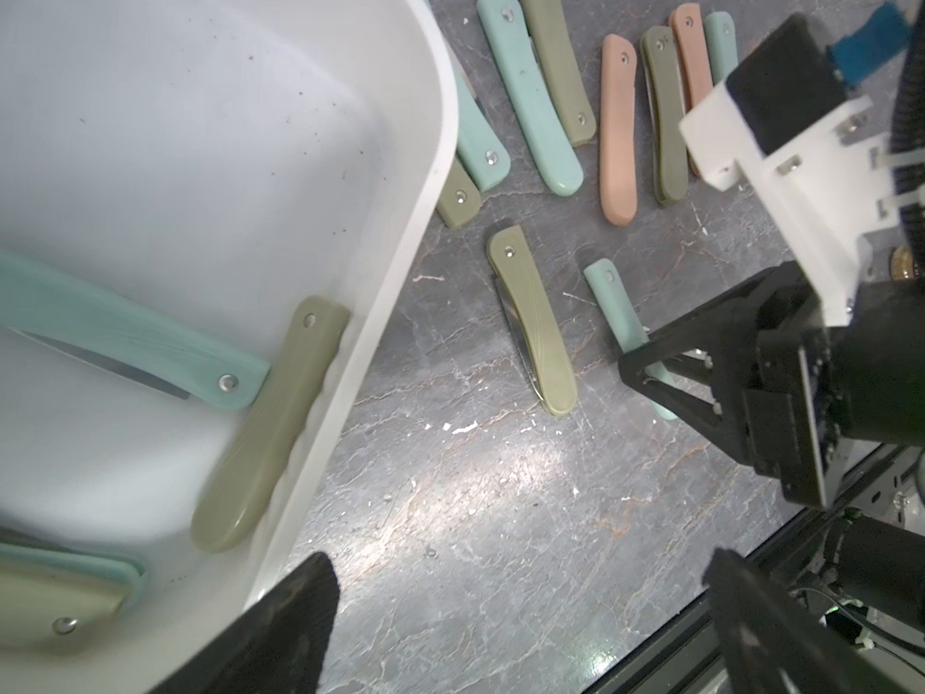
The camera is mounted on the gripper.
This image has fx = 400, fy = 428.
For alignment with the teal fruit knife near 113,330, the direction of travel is left.
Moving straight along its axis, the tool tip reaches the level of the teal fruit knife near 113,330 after 3 inches.
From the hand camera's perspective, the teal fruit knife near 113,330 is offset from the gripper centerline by 1 inch up.
